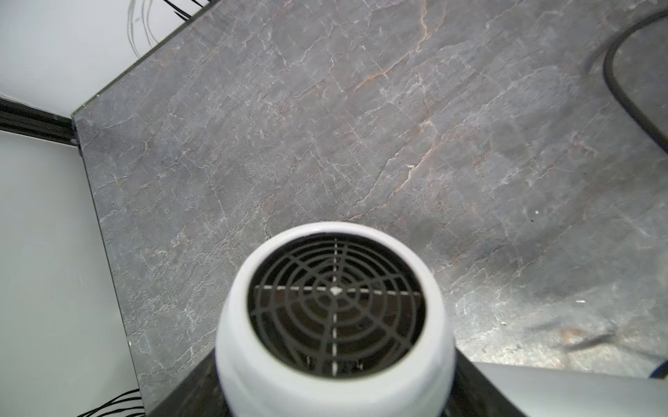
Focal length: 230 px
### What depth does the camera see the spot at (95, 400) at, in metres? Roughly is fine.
Somewhere near 0.32 m.

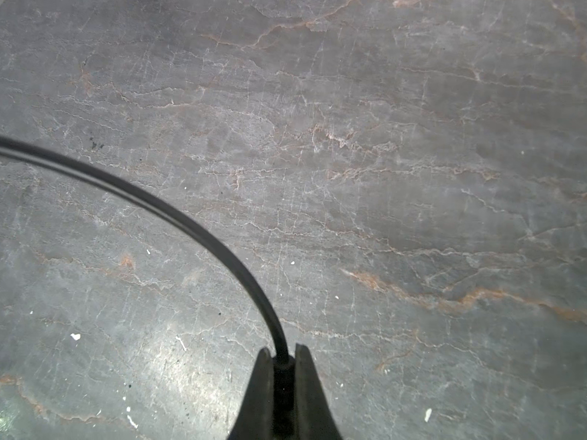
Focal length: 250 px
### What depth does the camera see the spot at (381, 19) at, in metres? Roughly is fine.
Somewhere near 0.27 m.

